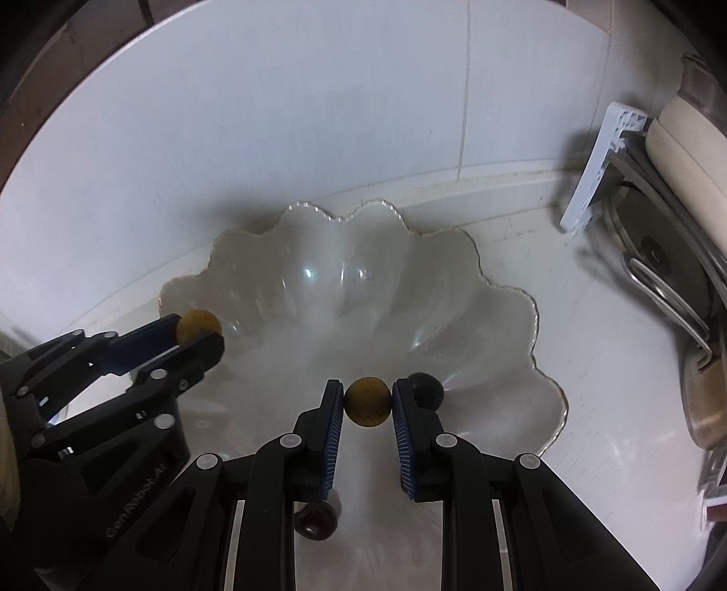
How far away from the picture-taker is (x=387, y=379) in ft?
0.64

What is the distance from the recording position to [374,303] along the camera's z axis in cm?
21.2

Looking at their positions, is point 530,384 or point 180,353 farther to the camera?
point 530,384

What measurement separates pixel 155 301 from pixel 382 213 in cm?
23.0

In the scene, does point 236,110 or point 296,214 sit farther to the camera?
point 296,214

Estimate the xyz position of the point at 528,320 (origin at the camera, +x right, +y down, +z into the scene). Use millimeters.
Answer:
(92, 4, 142)

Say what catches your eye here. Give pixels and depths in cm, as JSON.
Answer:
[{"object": "darker fruit", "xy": [368, 401], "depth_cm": 11.2}]

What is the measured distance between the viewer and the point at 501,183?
0.770ft

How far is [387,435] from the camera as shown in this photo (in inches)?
6.94

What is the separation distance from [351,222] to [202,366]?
140mm

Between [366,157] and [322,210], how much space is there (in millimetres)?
55

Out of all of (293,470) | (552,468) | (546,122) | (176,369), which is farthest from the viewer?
(546,122)

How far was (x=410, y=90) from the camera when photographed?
0.15 m

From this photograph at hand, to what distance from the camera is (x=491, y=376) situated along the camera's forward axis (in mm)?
157

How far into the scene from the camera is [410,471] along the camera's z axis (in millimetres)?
69

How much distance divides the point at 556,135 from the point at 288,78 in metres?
0.26

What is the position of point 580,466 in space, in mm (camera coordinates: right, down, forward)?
(167, 120, 147)

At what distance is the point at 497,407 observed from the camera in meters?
0.15
